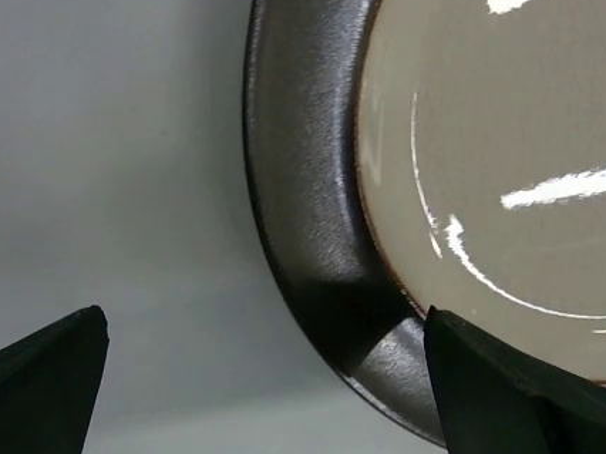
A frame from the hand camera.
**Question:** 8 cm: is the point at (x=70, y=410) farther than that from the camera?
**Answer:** yes

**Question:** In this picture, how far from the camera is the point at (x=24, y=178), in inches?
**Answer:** It's 6.0 in away.

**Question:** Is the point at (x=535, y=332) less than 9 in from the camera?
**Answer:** yes

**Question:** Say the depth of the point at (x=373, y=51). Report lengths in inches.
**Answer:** 5.7 in.

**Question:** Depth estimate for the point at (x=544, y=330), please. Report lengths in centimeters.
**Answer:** About 17.5 cm from the camera.

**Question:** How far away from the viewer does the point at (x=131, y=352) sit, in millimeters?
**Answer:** It's 177 mm away.

